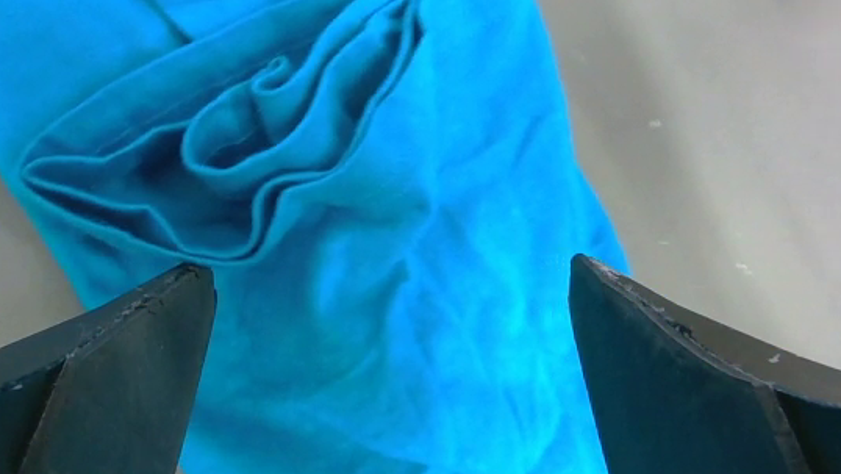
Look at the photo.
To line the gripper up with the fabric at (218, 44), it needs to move 47 mm left.
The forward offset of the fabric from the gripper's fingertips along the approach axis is 58 mm.
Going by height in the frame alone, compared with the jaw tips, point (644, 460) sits lower.
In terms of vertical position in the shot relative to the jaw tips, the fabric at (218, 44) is further up.
